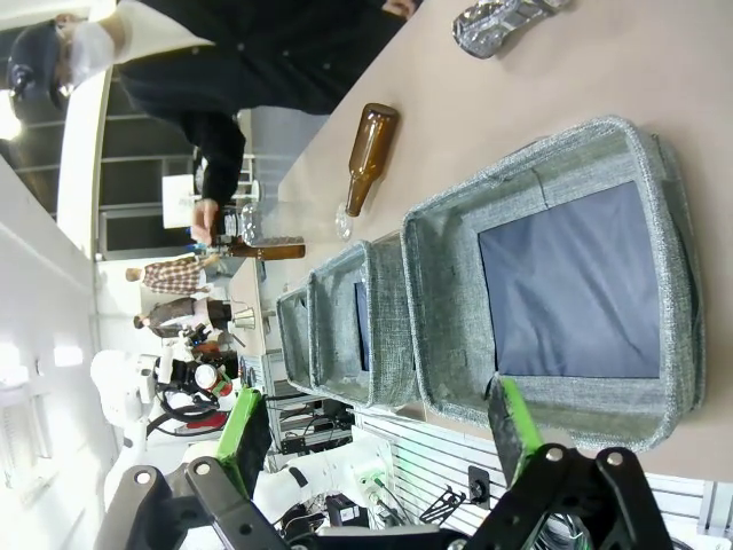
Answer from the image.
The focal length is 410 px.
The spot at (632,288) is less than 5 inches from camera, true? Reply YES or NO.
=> NO
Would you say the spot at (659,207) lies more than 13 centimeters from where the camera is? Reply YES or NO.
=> YES
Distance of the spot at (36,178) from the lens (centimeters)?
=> It's roughly 360.3 centimeters from the lens.
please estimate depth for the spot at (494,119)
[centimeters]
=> Roughly 41.9 centimeters.
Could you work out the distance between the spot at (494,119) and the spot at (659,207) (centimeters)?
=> It comes to 25.5 centimeters.
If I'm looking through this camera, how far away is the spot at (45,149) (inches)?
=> That's 143.7 inches.
